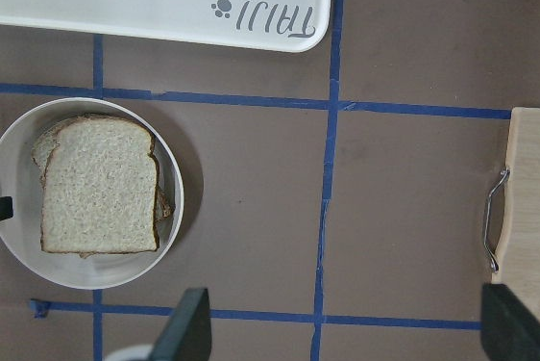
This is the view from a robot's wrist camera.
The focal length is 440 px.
how far forward must the claw go to be level with the plate located at [97, 271]
Reply in plain English.

Close to 31.0 cm.

What's the depth to the bread located at [99, 178]? Reply in plain English.

Somewhere near 43.4 cm.

Tell me whether the bread located at [99, 178] is left or right of the end effector. Reply in plain English.

The bread located at [99, 178]? left.

how far sideways is the plate located at [97, 271] from the tool tip
Reply in plain English.

Around 24.1 cm left.

